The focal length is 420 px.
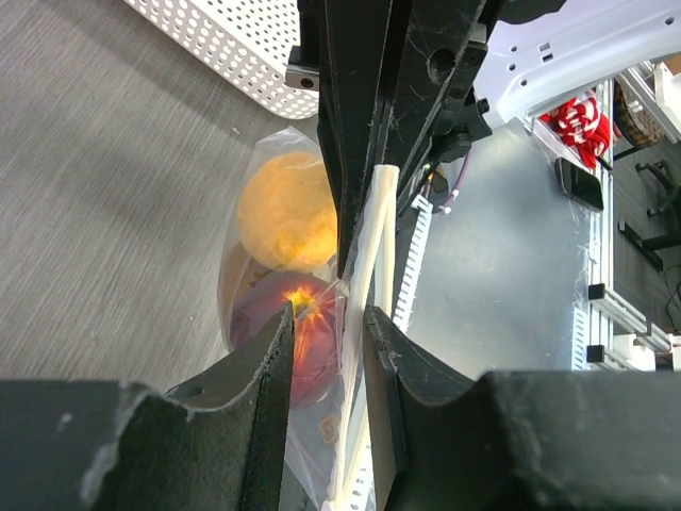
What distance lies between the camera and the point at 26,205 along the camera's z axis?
0.309 metres

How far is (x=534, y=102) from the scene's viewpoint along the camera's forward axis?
0.392m

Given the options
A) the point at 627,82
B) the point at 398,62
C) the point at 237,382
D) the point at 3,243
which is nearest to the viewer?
the point at 237,382

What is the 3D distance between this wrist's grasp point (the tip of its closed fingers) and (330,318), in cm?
3.8

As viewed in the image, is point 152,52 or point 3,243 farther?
point 152,52

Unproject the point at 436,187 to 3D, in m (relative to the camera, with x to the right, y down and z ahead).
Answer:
(0.130, -0.095, 0.569)

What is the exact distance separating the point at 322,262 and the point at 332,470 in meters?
0.091

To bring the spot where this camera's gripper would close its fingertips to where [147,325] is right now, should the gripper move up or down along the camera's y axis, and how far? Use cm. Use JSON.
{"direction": "down", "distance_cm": 3.6}

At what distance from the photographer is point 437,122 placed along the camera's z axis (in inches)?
7.36

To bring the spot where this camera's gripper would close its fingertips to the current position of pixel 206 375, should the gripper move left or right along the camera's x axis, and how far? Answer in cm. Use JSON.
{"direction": "left", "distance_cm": 2.3}

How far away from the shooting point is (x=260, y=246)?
20.2cm

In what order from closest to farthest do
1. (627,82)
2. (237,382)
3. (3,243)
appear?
(237,382)
(3,243)
(627,82)

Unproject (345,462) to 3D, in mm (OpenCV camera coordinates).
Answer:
(2, 86, 175)

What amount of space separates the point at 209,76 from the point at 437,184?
31.7cm

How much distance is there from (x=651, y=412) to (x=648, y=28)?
16.61 inches

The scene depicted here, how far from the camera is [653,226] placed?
10.580ft

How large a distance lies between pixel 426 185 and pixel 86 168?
394 mm

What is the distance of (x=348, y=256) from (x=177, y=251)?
0.256 metres

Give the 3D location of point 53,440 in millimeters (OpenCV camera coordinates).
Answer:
(-21, 13, 31)

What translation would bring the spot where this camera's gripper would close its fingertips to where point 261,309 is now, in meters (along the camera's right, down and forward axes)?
(-0.034, 0.006, 0.044)

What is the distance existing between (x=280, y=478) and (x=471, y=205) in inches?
22.16

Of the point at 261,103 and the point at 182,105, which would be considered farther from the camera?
the point at 261,103

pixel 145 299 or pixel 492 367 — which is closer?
pixel 145 299

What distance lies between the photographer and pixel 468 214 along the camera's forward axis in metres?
0.598

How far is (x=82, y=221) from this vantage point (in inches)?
12.91

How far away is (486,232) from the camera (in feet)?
2.008

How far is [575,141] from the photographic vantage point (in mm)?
801
